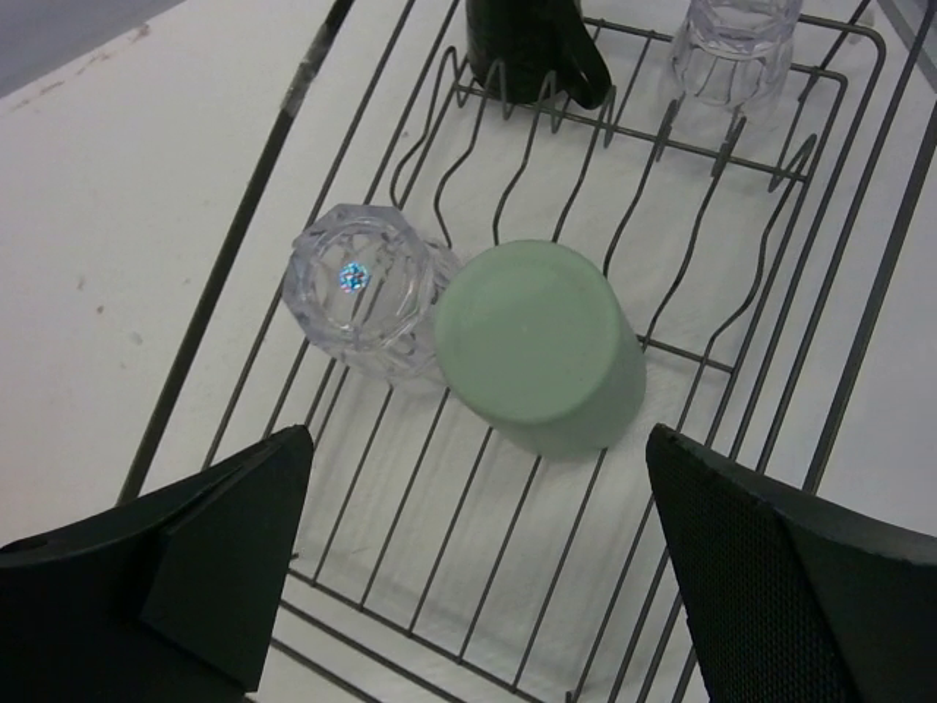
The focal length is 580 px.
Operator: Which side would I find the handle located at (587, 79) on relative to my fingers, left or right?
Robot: Right
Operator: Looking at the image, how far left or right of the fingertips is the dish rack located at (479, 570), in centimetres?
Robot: Right 0.1 centimeters
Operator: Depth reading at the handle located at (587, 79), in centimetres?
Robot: Around 30.2 centimeters
